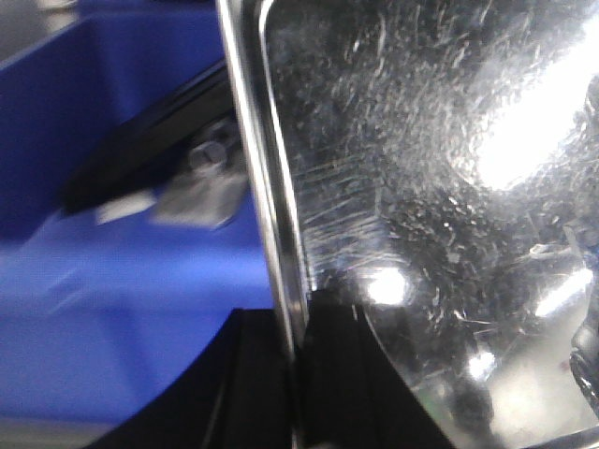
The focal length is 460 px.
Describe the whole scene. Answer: A shiny, scratched silver surface with a curved rim fills the right side of the view, with bright glare spots on it. Behind it on the left is a blurry blue area, like a bin or box, with some dark and grey items in it. A dark shape sits at the bottom, in front of or reflected in the metal.
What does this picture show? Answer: It shows a close-up of a shiny silver object with a curved rim, with a blurred blue container-like area behind it.
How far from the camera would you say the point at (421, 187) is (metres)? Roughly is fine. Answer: 0.12 m
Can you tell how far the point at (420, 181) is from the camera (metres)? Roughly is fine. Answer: 0.12 m
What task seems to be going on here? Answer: Possibly handling a shiny metal object, but it's unclear.
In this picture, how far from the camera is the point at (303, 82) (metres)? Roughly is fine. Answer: 0.11 m
